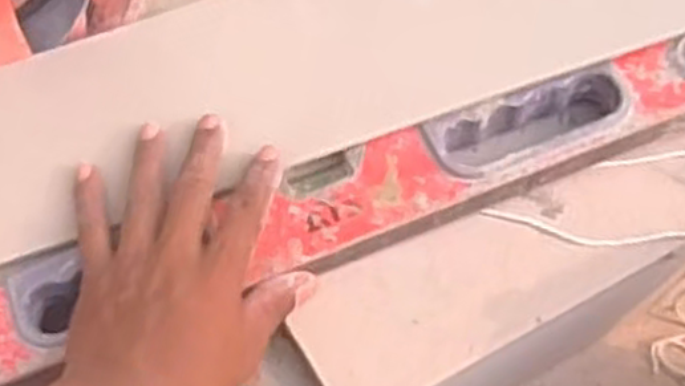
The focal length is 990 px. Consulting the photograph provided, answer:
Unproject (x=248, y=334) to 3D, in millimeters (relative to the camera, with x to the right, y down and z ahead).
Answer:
(-46, 69, 489)

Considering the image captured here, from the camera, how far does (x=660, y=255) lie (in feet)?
1.791

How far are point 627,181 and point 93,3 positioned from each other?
0.335 metres

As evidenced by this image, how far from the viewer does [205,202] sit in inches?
19.80

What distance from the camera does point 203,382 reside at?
1.518 ft

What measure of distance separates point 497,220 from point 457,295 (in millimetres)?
52

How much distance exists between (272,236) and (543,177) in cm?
14.8

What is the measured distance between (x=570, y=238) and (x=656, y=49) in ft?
0.378

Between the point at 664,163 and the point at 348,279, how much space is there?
18.7cm

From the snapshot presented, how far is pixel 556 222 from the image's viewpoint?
55.3 cm

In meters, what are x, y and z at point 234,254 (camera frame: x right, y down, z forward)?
(-0.052, 0.029, 0.478)

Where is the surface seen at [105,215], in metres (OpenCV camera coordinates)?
(-0.123, 0.012, 0.511)

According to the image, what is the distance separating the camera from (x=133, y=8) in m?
0.596

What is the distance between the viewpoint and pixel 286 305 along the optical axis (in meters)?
0.506

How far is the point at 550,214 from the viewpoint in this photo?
55.4 cm

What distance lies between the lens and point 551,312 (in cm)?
52.4

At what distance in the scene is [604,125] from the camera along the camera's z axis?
0.541 meters

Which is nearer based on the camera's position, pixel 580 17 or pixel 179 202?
pixel 179 202

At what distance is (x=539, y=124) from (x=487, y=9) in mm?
72

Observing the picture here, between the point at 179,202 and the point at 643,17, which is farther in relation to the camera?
the point at 643,17
